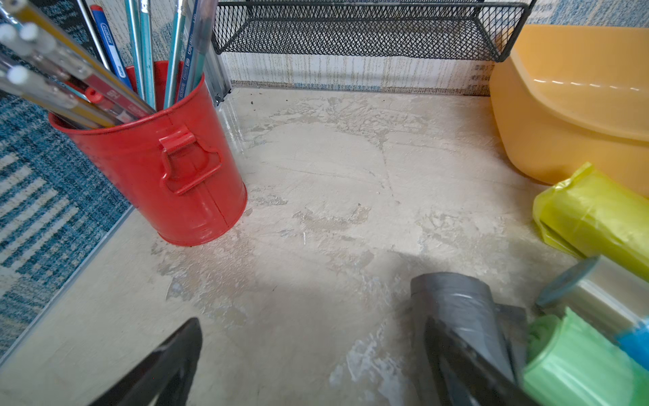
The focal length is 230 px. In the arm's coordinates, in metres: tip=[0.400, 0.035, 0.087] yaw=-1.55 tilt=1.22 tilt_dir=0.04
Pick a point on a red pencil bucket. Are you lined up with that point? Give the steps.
Red pencil bucket: at (158, 168)
Going straight down, the gripper lands at: (318, 358)
Gap right in the image: about -0.094 m
Gap up in the image: about 0.078 m
Image right, in the arm's axes = (cos(yaw), sin(yaw)) = (cos(-1.55), sin(-1.55)) = (0.021, -1.000)
Image up, in the arm's axes = (-sin(yaw), cos(yaw)) = (1.000, 0.021)
Move = gap right * image right + gap up * image up = -0.094 * (0.021, -1.000) + 0.078 * (1.000, 0.021) = (0.076, 0.096) m
Goal = tip + move = (0.400, 0.035) + (0.076, 0.096) = (0.476, 0.131) m
Distance to move = sqrt(0.076^2 + 0.096^2) = 0.122 m
Lined up (within 0.02 m)? 0.122 >= 0.02, so no
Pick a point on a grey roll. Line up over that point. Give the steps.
Grey roll: at (453, 298)
Going straight down, the gripper lands at: (318, 358)
Gap right in the image: about 0.076 m
Gap up in the image: about 0.018 m
Image right, in the arm's axes = (cos(yaw), sin(yaw)) = (cos(-1.55), sin(-1.55)) = (0.021, -1.000)
Image up, in the arm's axes = (-sin(yaw), cos(yaw)) = (1.000, 0.021)
Move = gap right * image right + gap up * image up = 0.076 * (0.021, -1.000) + 0.018 * (1.000, 0.021) = (0.020, -0.076) m
Goal = tip + move = (0.400, 0.035) + (0.020, -0.076) = (0.420, -0.041) m
Distance to move = sqrt(0.020^2 + (-0.076)^2) = 0.079 m
Lined up already (within 0.02 m)? 0.079 >= 0.02, so no
